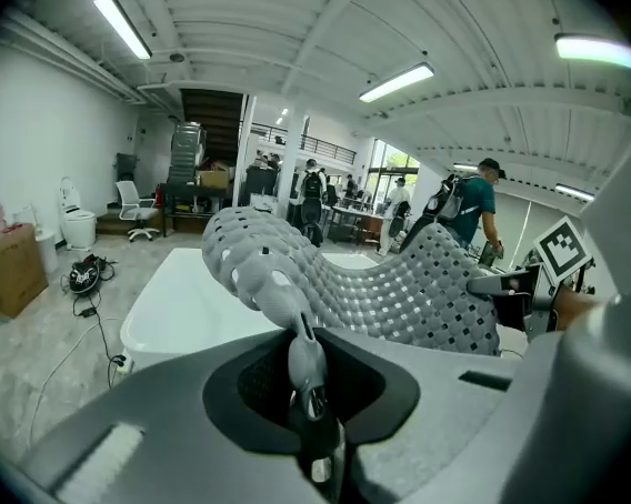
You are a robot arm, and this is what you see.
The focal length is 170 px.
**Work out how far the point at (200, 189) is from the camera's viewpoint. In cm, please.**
203.2 centimeters

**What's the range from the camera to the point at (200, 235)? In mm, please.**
2427 millimeters

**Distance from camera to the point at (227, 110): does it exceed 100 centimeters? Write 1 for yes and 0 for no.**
1

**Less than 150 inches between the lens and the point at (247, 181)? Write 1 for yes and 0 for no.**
1

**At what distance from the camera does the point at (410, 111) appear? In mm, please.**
1972 millimeters

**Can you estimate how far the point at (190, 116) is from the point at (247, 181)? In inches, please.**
79.6 inches

